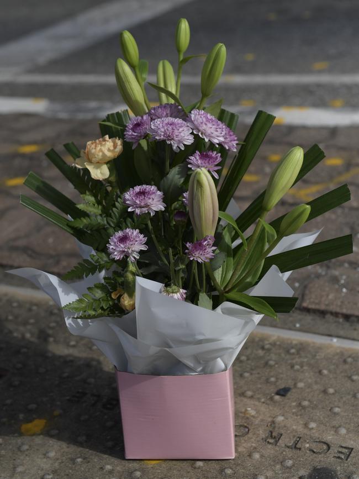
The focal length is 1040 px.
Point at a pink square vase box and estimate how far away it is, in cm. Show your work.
Position in the image: (178, 415)
Edge pixels: (121, 411), (233, 420)
Size in pixels = √((233 − 121)² + (420 − 411)²) = 112 px
Actual size ≈ 13.4 cm
Distance = focal length × actual size / size in pixels = 1040 × 13.4 / 112 = 124.4 cm
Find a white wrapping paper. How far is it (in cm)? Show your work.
Position in the image: (167, 321)
Edge pixels: (68, 326), (291, 295)
Size in pixels = √((291 − 68)² + (326 − 295)²) = 225 px
Actual size ≈ 25.8 cm
Distance = focal length × actual size / size in pixels = 1040 × 25.8 / 225 = 119.3 cm
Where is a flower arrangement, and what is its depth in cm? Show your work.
Position in the image: (176, 250)
Edge pixels: (176, 456), (179, 21)
Size in pixels = √((179 − 176)² + (456 − 21)²) = 435 px
Actual size ≈ 50.8 cm
Distance = focal length × actual size / size in pixels = 1040 × 50.8 / 435 = 121.5 cm
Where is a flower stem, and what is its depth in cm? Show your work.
Position in the image: (245, 252)
Edge pixels: (227, 290), (265, 211)
Size in pixels = √((265 − 227)² + (290 − 211)²) = 88 px
Actual size ≈ 10.2 cm
Distance = focal length × actual size / size in pixels = 1040 × 10.2 / 88 = 120.5 cm
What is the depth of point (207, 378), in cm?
122.6
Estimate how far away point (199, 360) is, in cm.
121.3
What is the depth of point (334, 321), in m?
1.570
